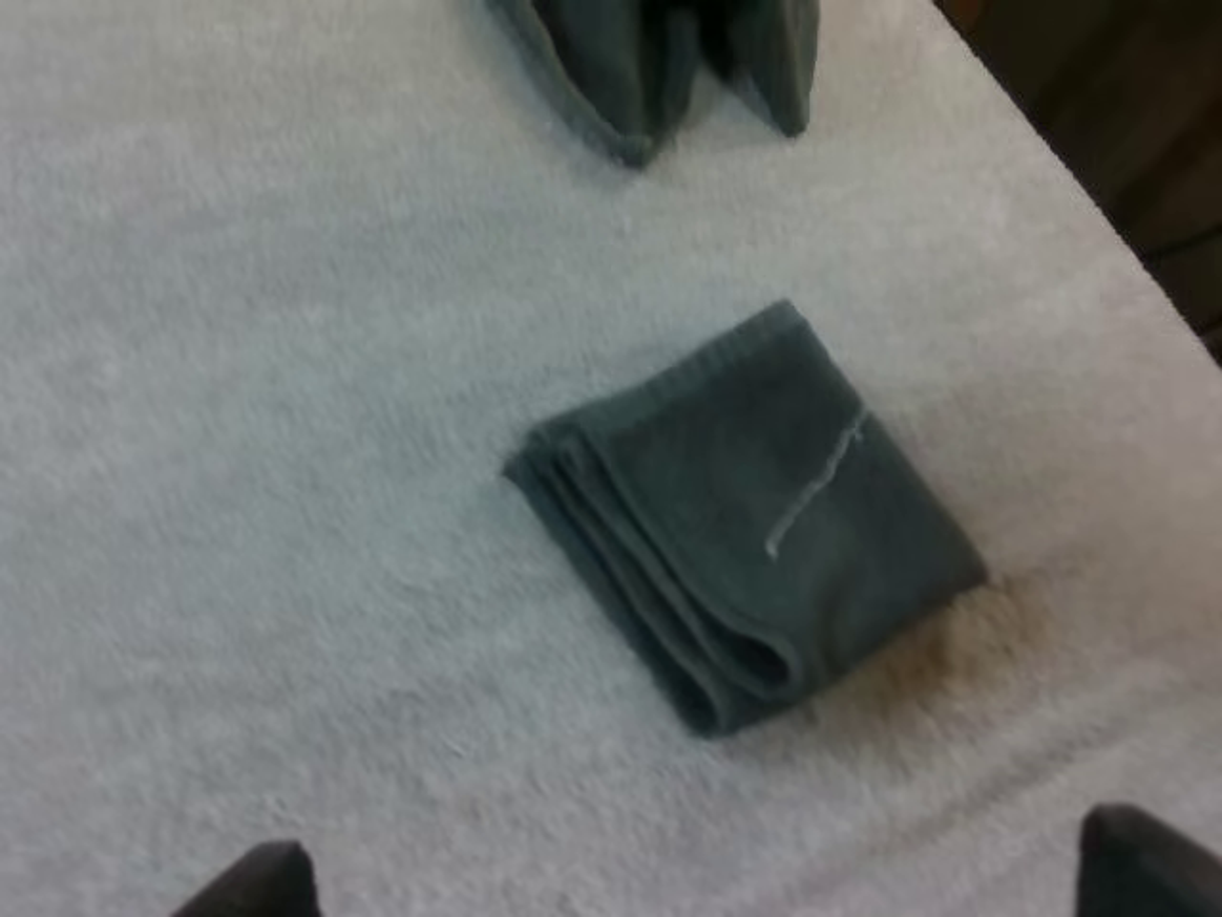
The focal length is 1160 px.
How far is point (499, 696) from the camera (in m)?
0.36
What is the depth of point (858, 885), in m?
0.36
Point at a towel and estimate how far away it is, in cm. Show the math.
Position in the image: (736, 507)
Edges: (647, 381), (852, 667)
Size in pixels = √((852 − 647)² + (667 − 381)²) = 352 px
Real size ≈ 13.0 cm
Distance from the camera = focal length × real size / size in pixels = 1160 × 13.0 / 352 = 42.8 cm
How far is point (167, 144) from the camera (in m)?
0.44
